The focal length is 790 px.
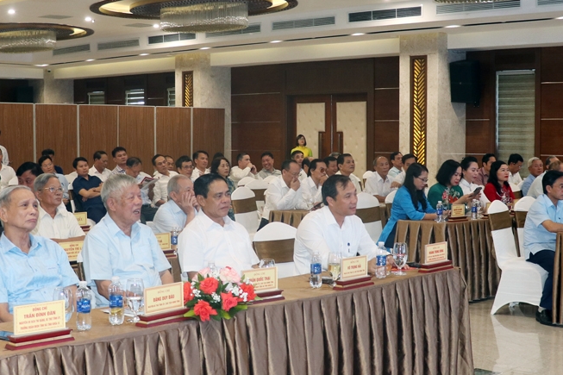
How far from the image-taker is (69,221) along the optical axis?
597cm

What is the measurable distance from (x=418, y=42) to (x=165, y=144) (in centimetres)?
531

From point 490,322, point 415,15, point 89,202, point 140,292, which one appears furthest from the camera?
point 415,15

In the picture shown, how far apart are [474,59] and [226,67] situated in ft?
16.9

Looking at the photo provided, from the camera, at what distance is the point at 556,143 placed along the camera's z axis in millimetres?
13012

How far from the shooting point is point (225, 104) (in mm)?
16319

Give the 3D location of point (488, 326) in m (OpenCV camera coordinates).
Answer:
(1.58, 1.06, 6.23)

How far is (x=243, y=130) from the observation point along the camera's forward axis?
16.4m

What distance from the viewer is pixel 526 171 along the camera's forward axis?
1327 cm

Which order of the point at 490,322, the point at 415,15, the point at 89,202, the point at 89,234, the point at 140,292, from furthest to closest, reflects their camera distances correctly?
the point at 415,15 > the point at 89,202 > the point at 490,322 > the point at 89,234 > the point at 140,292

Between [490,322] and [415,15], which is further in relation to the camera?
[415,15]

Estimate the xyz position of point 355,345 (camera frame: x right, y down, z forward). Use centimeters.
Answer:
(34, 73, 374)

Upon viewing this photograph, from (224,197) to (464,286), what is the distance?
4.58ft

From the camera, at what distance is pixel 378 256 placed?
4.13m

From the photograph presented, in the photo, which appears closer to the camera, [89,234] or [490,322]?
[89,234]

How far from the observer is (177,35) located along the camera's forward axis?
549 inches

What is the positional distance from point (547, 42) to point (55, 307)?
10964 mm

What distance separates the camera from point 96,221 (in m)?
8.68

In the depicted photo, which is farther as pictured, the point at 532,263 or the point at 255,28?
the point at 255,28

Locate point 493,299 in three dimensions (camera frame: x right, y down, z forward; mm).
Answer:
(1903, 1008, 7315)

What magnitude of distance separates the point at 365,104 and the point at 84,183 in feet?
22.4

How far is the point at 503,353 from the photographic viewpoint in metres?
5.43

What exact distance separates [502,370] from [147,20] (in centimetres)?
866
